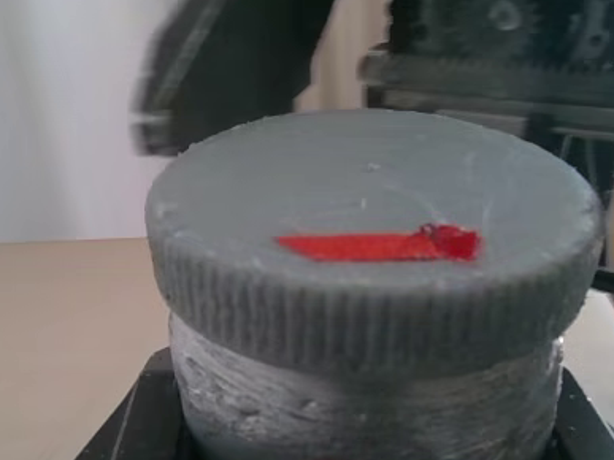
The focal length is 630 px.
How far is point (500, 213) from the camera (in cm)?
6.1
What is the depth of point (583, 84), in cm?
11.1
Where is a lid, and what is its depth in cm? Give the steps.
Location: (376, 259)
Opposite edges: (149, 241), (600, 241)
Span in the image = 600 - 149 = 451 px
True span ≈ 4.3 cm
Depth = focal length × true span / span in the image = 630 × 4.3 / 451 = 6.0 cm
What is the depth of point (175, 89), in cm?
8.6
